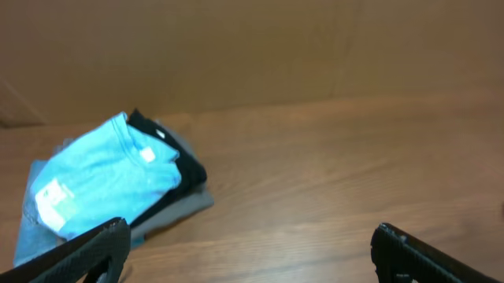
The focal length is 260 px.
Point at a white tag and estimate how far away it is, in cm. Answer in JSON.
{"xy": [147, 154], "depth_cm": 50.3}
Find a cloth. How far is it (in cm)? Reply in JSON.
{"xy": [113, 173], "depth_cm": 45.4}
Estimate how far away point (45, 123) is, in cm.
67.9
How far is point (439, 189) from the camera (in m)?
0.60
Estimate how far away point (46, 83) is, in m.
0.59
